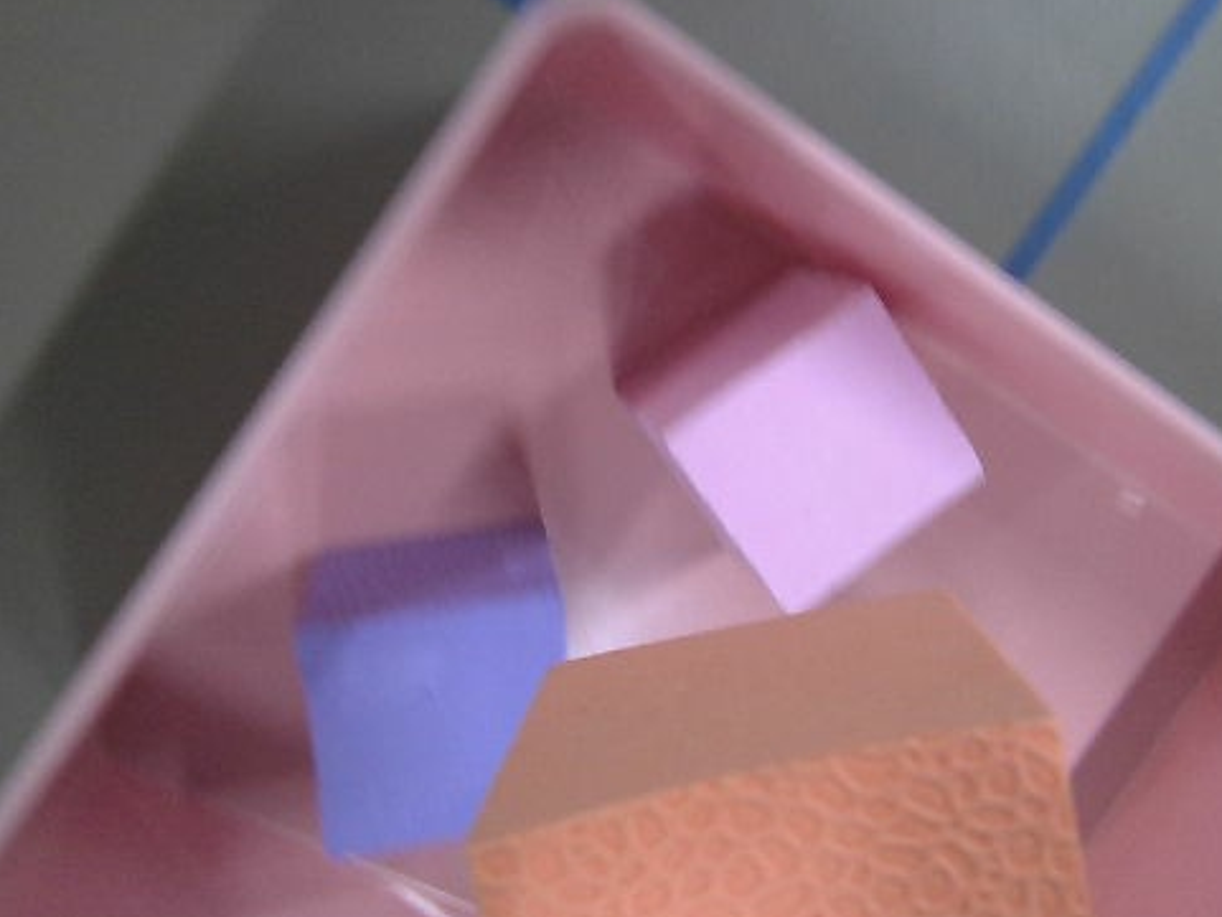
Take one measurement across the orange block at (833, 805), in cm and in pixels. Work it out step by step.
Real size ~ 5.7 cm
Endpoints: (486, 805), (1070, 805)
Size in the image = 1070 - 486 = 584 px
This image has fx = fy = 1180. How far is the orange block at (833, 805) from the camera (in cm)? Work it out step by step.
Distance = focal length * real size / size in the image = 1180 * 5.7 / 584 = 11.5 cm
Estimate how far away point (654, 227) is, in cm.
32.0
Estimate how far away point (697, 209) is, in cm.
32.2
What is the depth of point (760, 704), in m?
0.13
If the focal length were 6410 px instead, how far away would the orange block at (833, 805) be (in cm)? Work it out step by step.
Distance = focal length * real size / size in the image = 6410 * 5.7 / 584 = 62.6 cm
